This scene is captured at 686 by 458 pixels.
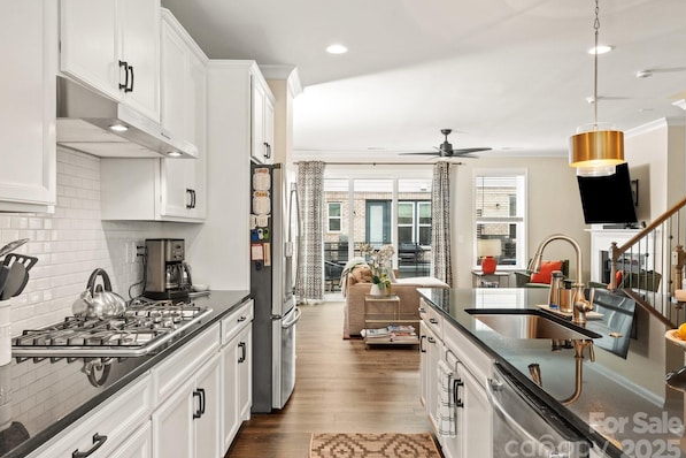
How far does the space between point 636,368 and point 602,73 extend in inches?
150

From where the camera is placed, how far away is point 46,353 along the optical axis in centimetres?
158

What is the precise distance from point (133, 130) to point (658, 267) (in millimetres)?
6923

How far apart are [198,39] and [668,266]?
6.18 m

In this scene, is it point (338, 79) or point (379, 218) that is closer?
point (338, 79)

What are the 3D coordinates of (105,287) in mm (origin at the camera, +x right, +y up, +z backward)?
(-1133, -276, -2313)

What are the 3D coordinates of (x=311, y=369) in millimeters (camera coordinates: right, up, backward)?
(-289, -1308, -4516)

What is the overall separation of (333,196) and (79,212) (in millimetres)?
6772

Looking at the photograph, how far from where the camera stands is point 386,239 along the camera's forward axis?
9.07m

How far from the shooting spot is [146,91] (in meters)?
2.24

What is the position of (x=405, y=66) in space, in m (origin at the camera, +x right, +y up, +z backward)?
(0.53, 1.38, -4.17)

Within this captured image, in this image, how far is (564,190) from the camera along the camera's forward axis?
897 centimetres

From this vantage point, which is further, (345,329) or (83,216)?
(345,329)

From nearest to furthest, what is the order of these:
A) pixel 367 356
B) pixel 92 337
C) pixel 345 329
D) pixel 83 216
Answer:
pixel 92 337 < pixel 83 216 < pixel 367 356 < pixel 345 329

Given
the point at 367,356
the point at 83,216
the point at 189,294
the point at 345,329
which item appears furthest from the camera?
the point at 345,329

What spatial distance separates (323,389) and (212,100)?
239cm

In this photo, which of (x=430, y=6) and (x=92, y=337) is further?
(x=430, y=6)

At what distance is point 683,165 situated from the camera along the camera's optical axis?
6489 mm

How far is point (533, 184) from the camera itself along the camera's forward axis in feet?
29.4

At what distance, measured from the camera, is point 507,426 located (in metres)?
1.43

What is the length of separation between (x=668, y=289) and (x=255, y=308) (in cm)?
526

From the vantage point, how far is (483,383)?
185 cm

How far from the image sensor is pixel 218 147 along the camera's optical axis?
329 centimetres
